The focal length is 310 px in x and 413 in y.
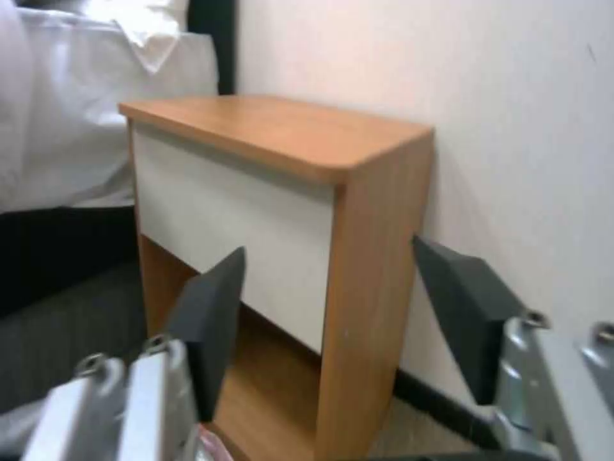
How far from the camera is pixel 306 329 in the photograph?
352 mm

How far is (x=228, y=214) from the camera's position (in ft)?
1.252

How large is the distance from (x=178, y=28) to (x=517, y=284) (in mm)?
686

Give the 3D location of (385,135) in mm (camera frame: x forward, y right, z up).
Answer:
(416, 104, 96)

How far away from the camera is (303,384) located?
0.593 m

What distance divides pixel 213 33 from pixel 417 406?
0.751 m

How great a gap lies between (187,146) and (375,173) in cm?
23.8

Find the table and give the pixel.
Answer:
(288, 134)

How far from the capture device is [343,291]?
327mm

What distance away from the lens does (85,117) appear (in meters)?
0.480

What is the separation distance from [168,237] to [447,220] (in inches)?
18.37

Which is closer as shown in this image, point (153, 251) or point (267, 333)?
point (153, 251)

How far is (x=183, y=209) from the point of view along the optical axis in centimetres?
43.6

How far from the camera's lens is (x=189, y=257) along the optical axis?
0.455 meters

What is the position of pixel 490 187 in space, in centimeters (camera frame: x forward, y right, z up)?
(50.1, 29.6, 5.3)

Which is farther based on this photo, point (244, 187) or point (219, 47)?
point (219, 47)

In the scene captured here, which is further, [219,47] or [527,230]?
[219,47]

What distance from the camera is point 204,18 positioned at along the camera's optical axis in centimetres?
66.3
